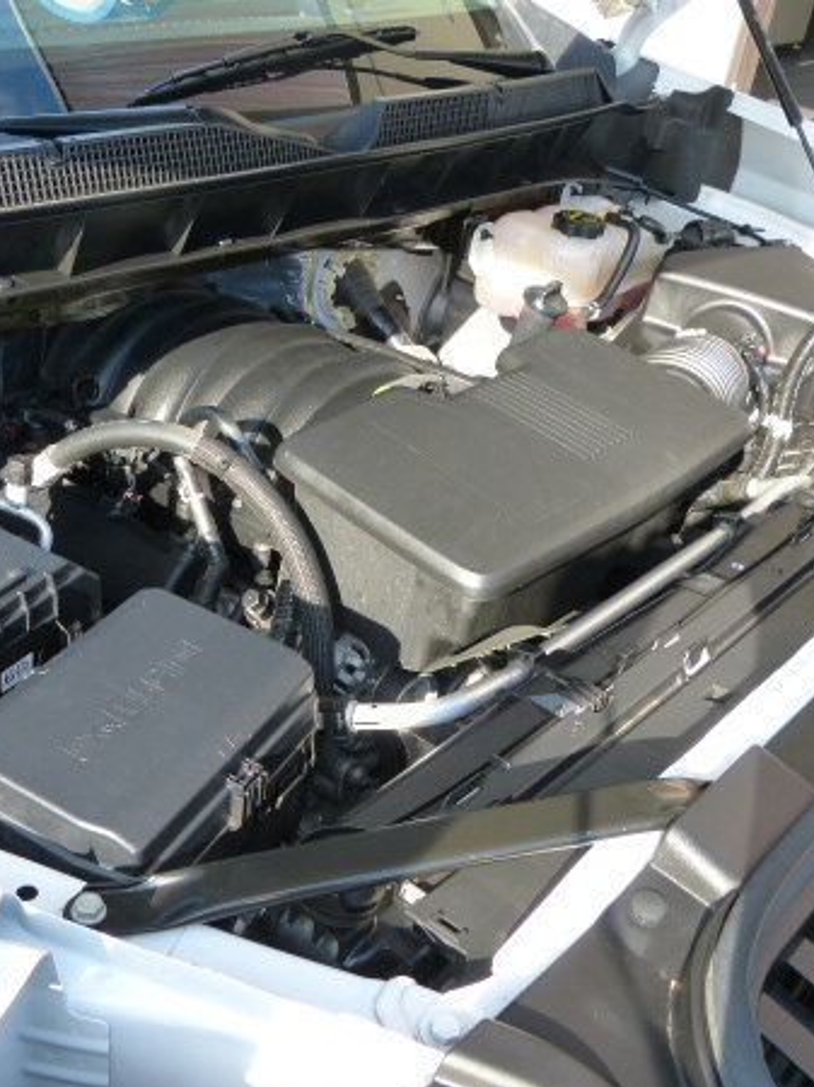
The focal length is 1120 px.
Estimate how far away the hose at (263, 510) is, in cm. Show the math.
Opposite edges: (33, 457), (334, 666)
Physical size ≈ 31.6 cm
Size in the image = √((334 - 33)² + (666 - 457)²) = 366 px
Distance from the camera = focal length · physical size / size in the image = 1120 · 31.6 / 366 = 96.7 cm
